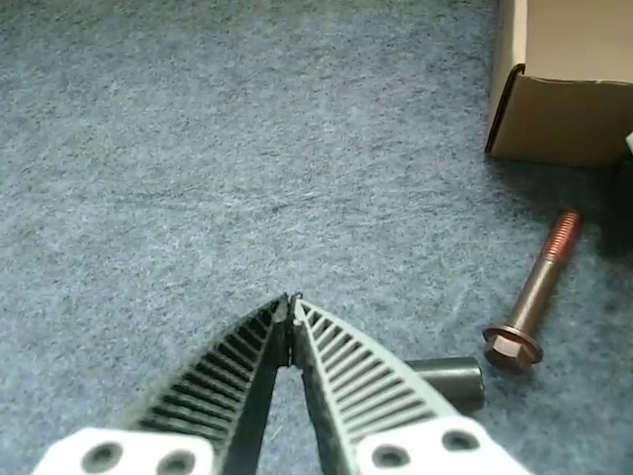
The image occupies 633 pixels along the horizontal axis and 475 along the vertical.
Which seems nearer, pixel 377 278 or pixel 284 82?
pixel 377 278

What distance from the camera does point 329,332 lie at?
0.369ft

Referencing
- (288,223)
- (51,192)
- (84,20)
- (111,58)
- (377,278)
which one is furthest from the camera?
(84,20)

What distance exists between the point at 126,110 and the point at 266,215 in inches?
4.70

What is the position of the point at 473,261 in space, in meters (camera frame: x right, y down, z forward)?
(0.065, 0.010, 0.186)

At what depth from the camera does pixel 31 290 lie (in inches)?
8.28

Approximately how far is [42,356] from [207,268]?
0.258 feet

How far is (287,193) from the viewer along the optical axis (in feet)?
0.71

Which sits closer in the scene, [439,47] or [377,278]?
[377,278]

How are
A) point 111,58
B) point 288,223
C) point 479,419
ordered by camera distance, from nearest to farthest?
point 479,419
point 288,223
point 111,58

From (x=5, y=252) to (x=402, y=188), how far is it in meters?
0.20

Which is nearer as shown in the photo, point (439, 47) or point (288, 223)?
point (288, 223)

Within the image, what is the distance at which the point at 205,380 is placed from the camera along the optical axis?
9.4cm

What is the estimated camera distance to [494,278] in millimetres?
182

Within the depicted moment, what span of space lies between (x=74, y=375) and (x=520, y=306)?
18.1 cm

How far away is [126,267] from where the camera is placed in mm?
209

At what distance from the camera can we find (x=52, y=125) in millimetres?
265

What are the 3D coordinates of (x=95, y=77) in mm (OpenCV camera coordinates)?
(-139, -101, 281)

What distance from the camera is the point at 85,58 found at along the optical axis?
29.3 cm

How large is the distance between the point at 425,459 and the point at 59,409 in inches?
6.53

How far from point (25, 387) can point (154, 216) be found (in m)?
0.09

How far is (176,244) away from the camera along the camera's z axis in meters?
0.21

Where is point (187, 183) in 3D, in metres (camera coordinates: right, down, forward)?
(-0.066, -0.028, 0.229)
